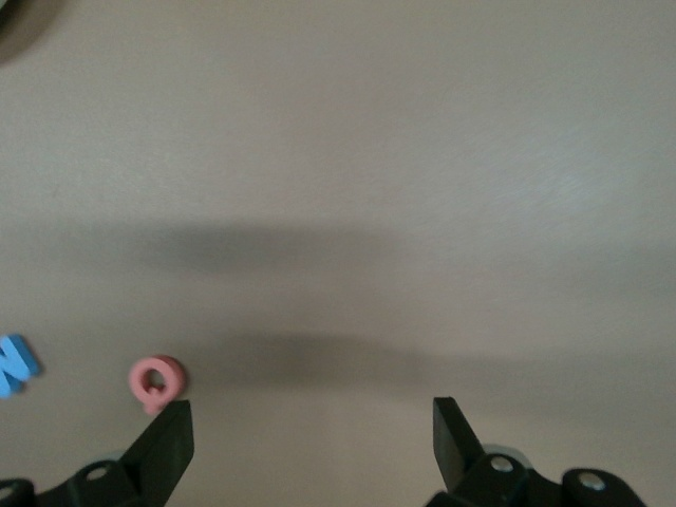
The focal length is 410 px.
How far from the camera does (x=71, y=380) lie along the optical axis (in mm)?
278

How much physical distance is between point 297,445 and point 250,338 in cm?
7.7

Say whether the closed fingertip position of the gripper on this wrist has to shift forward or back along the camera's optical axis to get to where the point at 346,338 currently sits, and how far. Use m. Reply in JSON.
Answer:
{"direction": "forward", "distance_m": 0.094}

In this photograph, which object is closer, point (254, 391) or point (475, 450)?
point (475, 450)

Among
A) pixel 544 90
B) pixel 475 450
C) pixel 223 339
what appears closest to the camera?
pixel 475 450

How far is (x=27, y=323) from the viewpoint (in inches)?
10.90

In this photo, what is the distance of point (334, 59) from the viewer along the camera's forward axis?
244 millimetres

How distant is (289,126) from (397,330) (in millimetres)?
142

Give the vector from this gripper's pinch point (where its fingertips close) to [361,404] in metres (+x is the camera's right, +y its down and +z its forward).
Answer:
(0.025, 0.036, 0.097)

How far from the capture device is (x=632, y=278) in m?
0.240

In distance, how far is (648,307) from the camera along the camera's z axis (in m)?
0.240

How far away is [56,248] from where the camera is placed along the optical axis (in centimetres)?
27.0

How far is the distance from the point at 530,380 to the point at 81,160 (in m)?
0.318

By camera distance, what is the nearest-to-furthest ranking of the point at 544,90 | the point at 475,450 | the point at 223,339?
the point at 475,450 < the point at 544,90 < the point at 223,339

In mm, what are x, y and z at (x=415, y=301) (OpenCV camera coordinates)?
(46, 29, 252)

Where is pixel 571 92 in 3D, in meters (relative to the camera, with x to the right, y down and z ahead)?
(0.134, -0.094, 0.234)

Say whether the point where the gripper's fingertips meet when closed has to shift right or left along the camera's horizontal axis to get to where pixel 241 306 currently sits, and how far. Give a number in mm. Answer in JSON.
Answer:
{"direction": "left", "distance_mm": 53}

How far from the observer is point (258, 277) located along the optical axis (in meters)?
0.260

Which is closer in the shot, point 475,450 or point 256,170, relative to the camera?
point 475,450

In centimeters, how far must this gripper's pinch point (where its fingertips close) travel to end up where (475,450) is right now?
7.0

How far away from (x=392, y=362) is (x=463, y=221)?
0.098 metres

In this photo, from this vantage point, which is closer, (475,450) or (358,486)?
(475,450)

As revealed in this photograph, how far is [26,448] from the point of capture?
0.285 metres

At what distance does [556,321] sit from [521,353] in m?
0.028

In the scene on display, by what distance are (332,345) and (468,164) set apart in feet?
0.456

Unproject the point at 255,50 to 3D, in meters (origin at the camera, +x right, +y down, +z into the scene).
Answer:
(-0.052, -0.125, 0.247)

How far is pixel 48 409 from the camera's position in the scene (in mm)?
281
